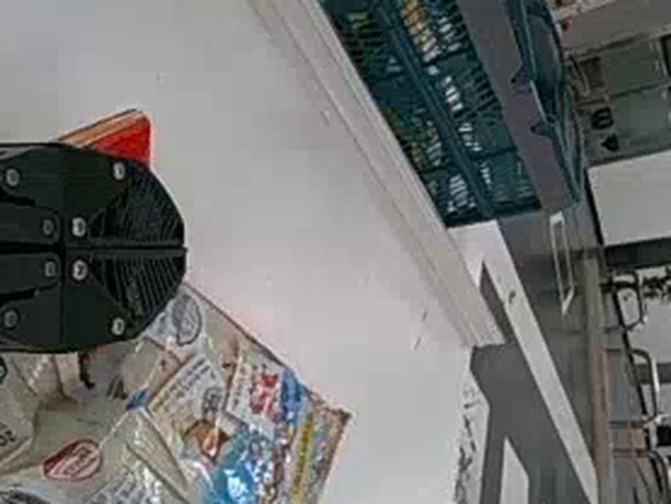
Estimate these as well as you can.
Prompt: What is the distance between the camera and the spot at (509, 151)? No need to be exact. Say it as you would aloud.
Response: forty-nine centimetres

Prompt: Out of the spot at (585, 325) and the spot at (514, 289), which one is the farther away?
Response: the spot at (585, 325)

Prompt: Is the spot at (413, 267) nearer than 35 centimetres to the camera or not?
Response: nope

Prompt: How far back from the lens is the spot at (267, 272)? No need to be exact. Say it as you would aloud.
Response: thirty-four centimetres

Prompt: what's the real distance the spot at (413, 267) to the spot at (565, 434)
No need to be exact. Say it as you would aloud.
Response: four hundred ninety-two centimetres

Prompt: Please compare the spot at (236, 42) and the spot at (565, 434) and say which is nearer to the camera.
Response: the spot at (236, 42)

Prompt: Between the spot at (585, 325) and the spot at (267, 272), what's the distance? No need to be exact. Say it as you would aloud.
Response: seven hundred thirty-eight centimetres

Prompt: Measure the straight-line distance from the spot at (509, 151) to the spot at (514, 289). No need to be exact. Say it as you would aloud.
Response: three hundred sixty-nine centimetres

